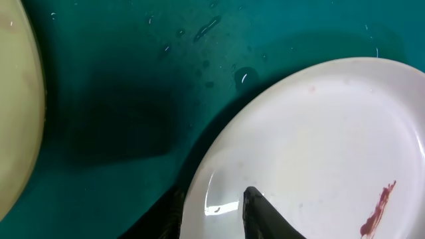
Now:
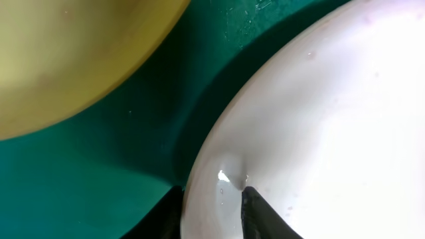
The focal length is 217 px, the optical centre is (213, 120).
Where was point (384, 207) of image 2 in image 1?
[301, 187]
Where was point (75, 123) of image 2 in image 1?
[23, 218]
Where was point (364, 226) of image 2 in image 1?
[295, 209]
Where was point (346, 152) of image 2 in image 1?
[237, 159]
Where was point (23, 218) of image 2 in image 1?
out of view
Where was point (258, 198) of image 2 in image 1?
on the gripper
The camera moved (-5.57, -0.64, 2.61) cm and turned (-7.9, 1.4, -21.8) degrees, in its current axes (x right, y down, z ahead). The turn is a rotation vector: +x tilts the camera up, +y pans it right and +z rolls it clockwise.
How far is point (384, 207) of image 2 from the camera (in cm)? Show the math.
In image 1: (301, 187)
Lens distortion: small
Without the rotation = (301, 187) rotated by (7.9, -1.4, 21.8) degrees = (267, 181)
Disparity in x = 267 - 384 = -117 px
Pixels from centre = 267 - 213 = 54 px
Depth = (focal length * move right - pixels from centre * move ahead) / disparity = (217 * (-5.57) - 54 * 2.61) / (-117) = (-1208.69 - 140.94) / (-117) = -1349.63 / (-117) = 11.5 cm
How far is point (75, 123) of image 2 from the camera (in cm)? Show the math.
In image 1: (23, 218)
Lens distortion: small
Without the rotation = (23, 218) rotated by (7.9, -1.4, 21.8) degrees = (2, 110)
Disparity in x = 2 - 75 = -73 px
Pixels from centre = 2 - 213 = -211 px
Depth = (focal length * move right - pixels from centre * move ahead) / disparity = (217 * (-5.57) - (-211) * 2.61) / (-73) = (-1208.69 - (-550.71)) / (-73) = -657.98 / (-73) = 9.0 cm
